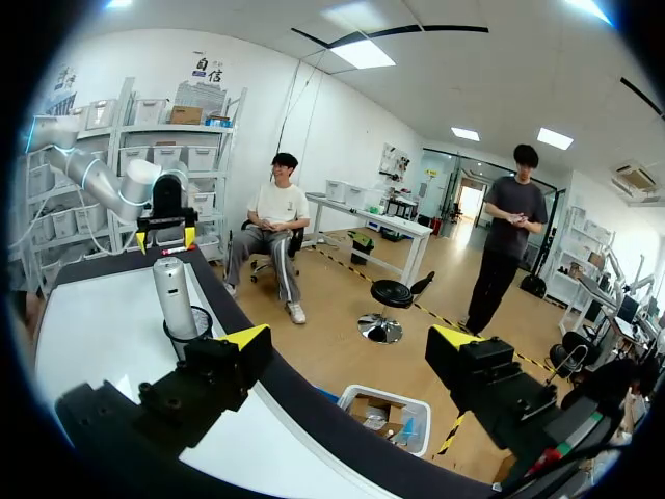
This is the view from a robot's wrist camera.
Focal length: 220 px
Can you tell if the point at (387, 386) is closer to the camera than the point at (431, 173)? yes
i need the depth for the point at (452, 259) 3.89 metres
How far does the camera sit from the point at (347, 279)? 2.46 metres
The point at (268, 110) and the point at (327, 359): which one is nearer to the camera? the point at (327, 359)
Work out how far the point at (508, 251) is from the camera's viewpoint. 1.34 metres
